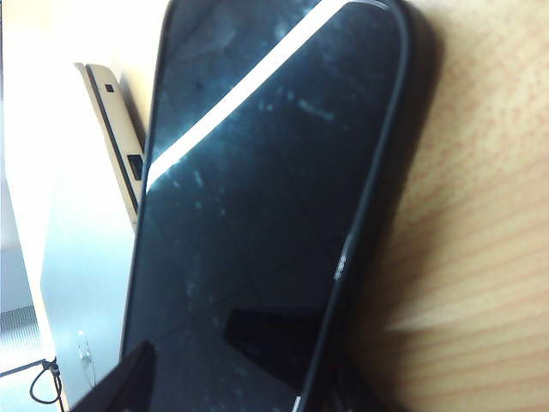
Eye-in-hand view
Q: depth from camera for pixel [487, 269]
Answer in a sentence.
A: The estimated depth of pixel [487, 269] from the camera is 6.7 centimeters.
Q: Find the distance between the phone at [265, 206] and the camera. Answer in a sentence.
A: From the lens, the phone at [265, 206] is about 8.5 centimeters away.
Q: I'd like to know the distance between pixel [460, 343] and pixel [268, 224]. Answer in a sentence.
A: Pixel [268, 224] lies at a distance from pixel [460, 343] of about 4.4 centimeters.
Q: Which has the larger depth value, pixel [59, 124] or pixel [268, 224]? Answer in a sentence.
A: Of pixel [59, 124] and pixel [268, 224], the camera is farther from pixel [59, 124].
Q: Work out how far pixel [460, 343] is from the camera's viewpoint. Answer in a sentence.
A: The distance between the lens and pixel [460, 343] is 7.3 centimeters.
